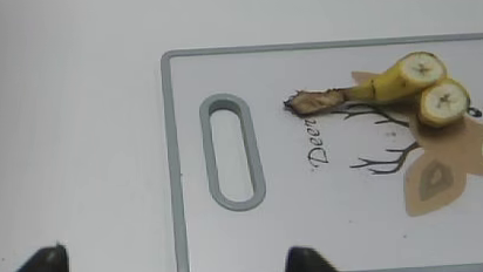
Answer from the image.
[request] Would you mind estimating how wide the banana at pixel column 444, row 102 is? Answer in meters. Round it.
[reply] ~0.04 m
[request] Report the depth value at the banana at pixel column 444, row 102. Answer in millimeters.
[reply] ~424 mm
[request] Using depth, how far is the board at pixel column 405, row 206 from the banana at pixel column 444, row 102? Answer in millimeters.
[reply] ~88 mm
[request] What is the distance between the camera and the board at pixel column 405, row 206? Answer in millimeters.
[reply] ~397 mm
